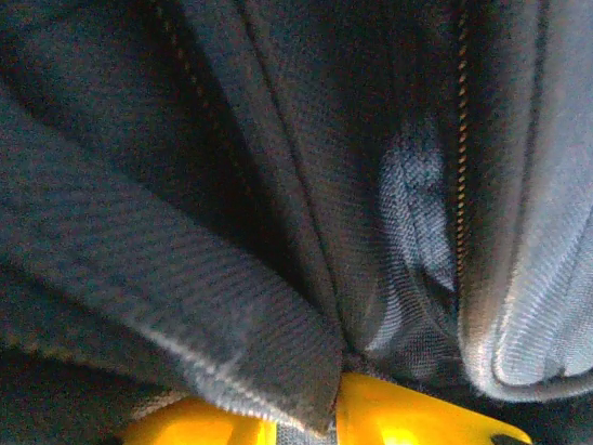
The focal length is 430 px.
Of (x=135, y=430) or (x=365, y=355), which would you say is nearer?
(x=135, y=430)

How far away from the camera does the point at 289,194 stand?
0.071m

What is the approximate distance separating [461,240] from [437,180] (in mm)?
13

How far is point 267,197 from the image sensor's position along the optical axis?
72 millimetres

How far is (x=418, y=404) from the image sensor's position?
0.071 m

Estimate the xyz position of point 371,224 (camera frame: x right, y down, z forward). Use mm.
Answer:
(15, 0, 82)

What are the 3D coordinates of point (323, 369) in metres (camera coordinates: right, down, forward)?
(0.005, 0.026, 0.073)

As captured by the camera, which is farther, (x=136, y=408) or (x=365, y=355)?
(x=365, y=355)

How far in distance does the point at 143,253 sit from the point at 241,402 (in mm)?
25

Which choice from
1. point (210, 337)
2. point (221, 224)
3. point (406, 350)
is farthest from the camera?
point (406, 350)

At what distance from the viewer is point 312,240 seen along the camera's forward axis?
7.6cm

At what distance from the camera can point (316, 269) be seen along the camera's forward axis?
7.8 cm

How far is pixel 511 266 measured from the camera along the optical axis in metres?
0.079

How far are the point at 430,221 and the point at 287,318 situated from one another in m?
0.035

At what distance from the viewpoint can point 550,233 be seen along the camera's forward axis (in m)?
0.079

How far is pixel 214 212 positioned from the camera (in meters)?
0.075

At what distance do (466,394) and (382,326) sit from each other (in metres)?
0.042

